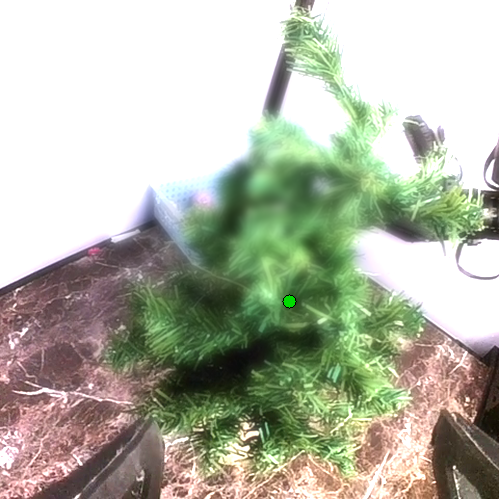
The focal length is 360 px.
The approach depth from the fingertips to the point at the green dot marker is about 0.091 metres.
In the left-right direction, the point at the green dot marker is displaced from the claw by 0.004 metres to the left.
